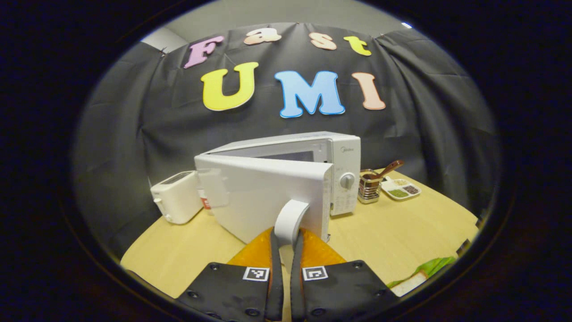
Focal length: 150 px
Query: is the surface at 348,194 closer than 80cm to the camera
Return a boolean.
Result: true
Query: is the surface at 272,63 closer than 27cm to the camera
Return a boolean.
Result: false
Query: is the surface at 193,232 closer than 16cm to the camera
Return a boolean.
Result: false
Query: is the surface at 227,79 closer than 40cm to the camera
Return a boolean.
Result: false
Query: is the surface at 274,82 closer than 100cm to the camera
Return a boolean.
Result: true
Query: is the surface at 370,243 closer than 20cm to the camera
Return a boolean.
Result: false
